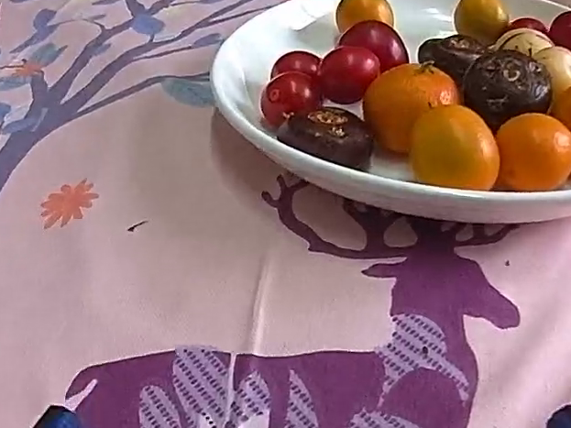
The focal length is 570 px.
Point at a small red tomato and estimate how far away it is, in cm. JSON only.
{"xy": [293, 93], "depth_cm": 25.8}
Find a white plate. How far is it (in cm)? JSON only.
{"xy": [303, 22], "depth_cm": 34.4}
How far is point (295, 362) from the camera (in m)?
0.192
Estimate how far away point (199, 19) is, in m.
0.421
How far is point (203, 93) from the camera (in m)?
0.328
